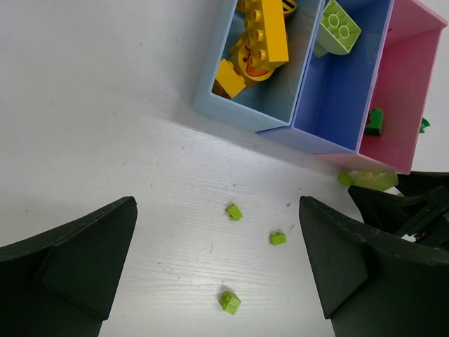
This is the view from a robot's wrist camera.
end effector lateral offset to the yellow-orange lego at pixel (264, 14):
Right: 37 mm.
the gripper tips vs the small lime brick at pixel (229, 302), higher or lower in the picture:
Higher.
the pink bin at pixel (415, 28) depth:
298 mm.
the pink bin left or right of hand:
Right.
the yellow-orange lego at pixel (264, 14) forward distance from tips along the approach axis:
157 mm.
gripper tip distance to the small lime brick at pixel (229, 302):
177 mm.
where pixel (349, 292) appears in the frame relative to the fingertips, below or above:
Below.
